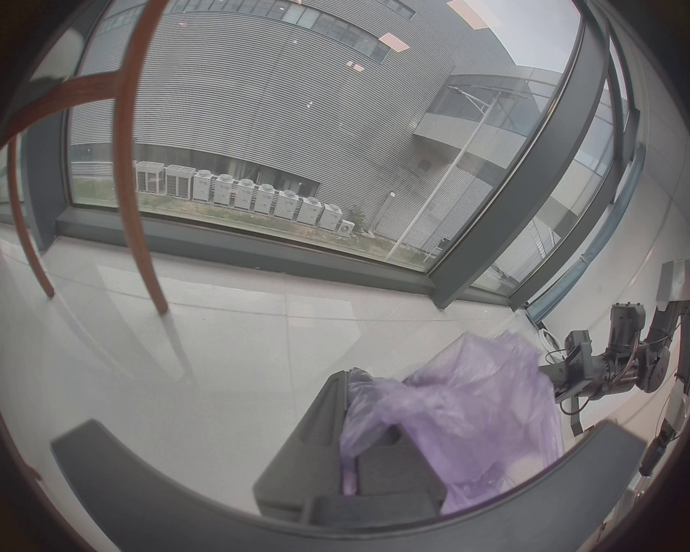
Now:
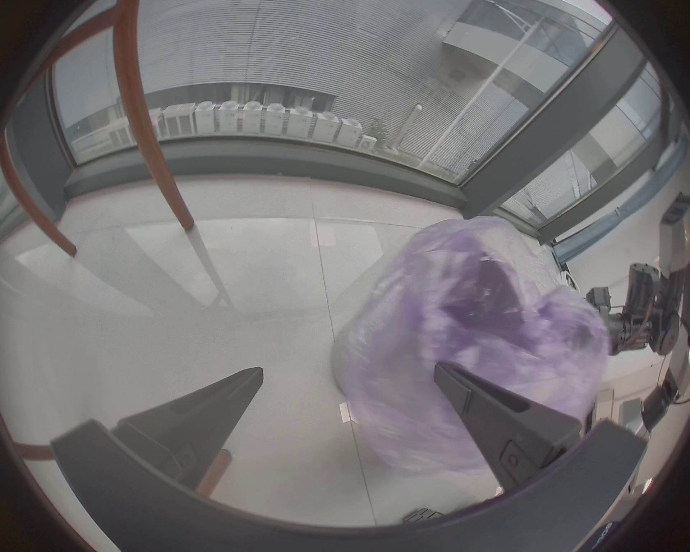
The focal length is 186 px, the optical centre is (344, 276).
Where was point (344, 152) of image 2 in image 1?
[321, 248]
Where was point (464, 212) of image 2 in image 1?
[433, 298]
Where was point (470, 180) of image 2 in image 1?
[439, 266]
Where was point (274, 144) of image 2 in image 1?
[256, 237]
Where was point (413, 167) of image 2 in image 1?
[384, 260]
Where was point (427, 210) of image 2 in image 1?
[400, 300]
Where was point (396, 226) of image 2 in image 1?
[370, 321]
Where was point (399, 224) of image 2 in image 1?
[372, 319]
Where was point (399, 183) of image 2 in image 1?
[372, 277]
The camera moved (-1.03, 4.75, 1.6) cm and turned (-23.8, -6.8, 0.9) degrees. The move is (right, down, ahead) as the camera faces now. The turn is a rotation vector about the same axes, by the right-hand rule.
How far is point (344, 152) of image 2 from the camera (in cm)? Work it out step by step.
Match in image 1: (321, 248)
Lens distortion: too large to triangulate
Estimated depth ~ 46.3 cm
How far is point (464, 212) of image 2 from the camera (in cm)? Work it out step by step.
Match in image 1: (433, 298)
Lens distortion: too large to triangulate
Estimated depth ~ 65.7 cm
